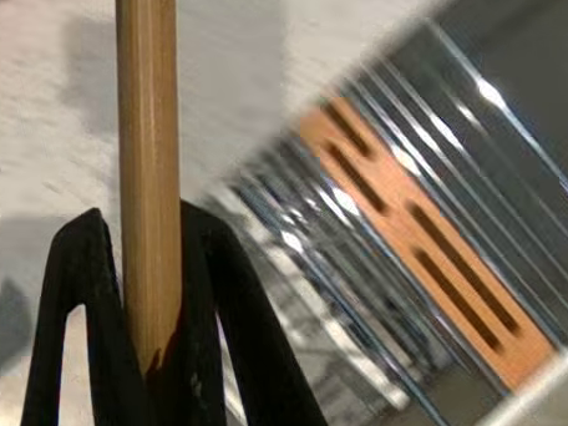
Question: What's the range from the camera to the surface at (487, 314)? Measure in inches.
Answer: Roughly 22.9 in.

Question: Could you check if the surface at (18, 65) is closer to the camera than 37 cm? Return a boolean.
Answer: True

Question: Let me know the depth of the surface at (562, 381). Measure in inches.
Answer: Roughly 23.0 in.

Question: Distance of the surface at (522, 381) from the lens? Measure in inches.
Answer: Roughly 22.8 in.

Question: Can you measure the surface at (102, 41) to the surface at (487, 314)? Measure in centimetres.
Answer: Roughly 38.7 cm.

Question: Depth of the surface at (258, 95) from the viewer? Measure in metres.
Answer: Roughly 0.279 m.

